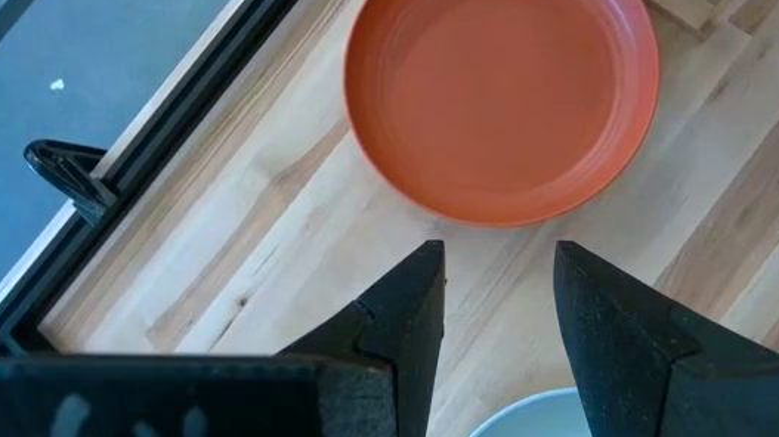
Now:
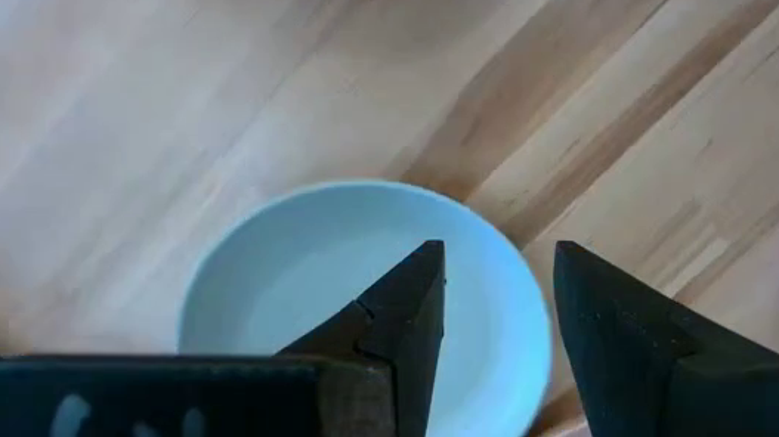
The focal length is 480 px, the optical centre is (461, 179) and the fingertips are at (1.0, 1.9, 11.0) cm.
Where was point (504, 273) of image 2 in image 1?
out of view
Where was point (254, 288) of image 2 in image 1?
out of view
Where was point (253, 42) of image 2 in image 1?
[473, 282]
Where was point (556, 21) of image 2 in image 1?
[710, 238]
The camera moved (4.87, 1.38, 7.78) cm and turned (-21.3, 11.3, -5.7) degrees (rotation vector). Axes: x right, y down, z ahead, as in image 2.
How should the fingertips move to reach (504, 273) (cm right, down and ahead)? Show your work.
In image 1: out of view, so can't triangulate
Estimated depth ≈ 25.8 cm
Right of the camera = (x − centre x) × depth ÷ focal length = (504 − 461) × 25.8 ÷ 480 = 2.3 cm
Down from the camera = (y − centre y) × depth ÷ focal length = (273 − 179) × 25.8 ÷ 480 = 5.1 cm
Offset = (right, down, depth) − fingertips = (2.3, 5.1, 25.8) − (1.0, 1.9, 11.0) = (1.3, 3.2, 14.8) cm
If I closed now, would that point be between the fingertips? no
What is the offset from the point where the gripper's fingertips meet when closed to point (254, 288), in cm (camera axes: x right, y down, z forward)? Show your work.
In image 1: out of view, so can't triangulate
Estimated depth ≈ 26.0 cm
Right of the camera = (x − centre x) × depth ÷ focal length = (254 − 461) × 26.0 ÷ 480 = -11.2 cm
Down from the camera = (y − centre y) × depth ÷ focal length = (288 − 179) × 26.0 ÷ 480 = 5.9 cm
Offset = (right, down, depth) − fingertips = (-11.2, 5.9, 26.0) − (1.0, 1.9, 11.0) = (-12.2, 4.0, 15.0) cm
If I closed now, would that point be between the fingertips? no
